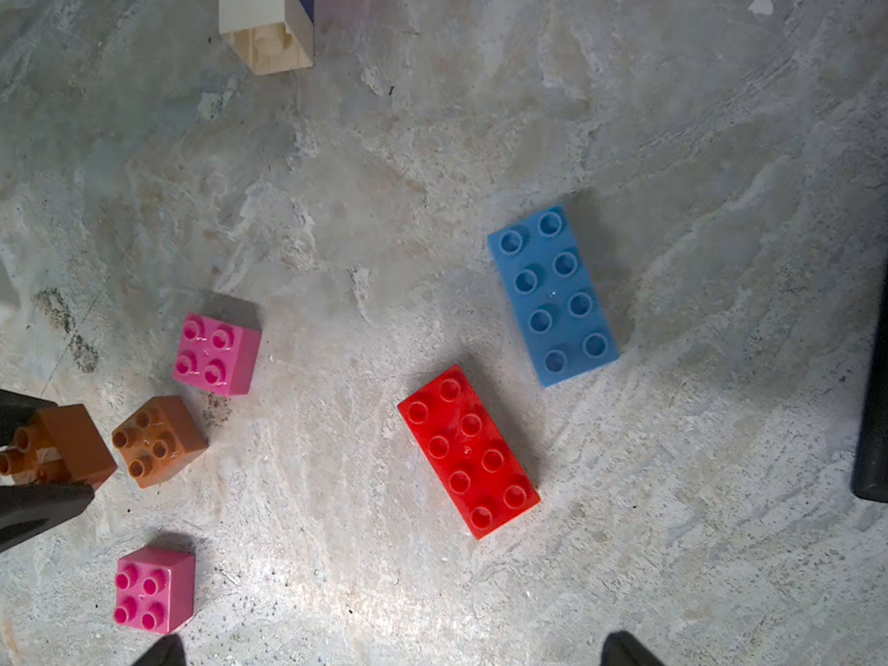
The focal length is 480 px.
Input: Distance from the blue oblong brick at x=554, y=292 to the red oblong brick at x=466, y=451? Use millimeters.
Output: It's about 69 mm.
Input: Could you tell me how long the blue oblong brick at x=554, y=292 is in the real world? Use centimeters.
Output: Somewhere around 6.1 cm.
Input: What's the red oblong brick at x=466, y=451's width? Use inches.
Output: It measures about 1.2 in.
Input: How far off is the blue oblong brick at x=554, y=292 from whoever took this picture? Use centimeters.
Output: 18.8 cm or so.
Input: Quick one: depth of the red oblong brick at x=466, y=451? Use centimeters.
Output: The camera is 19.8 cm from the red oblong brick at x=466, y=451.
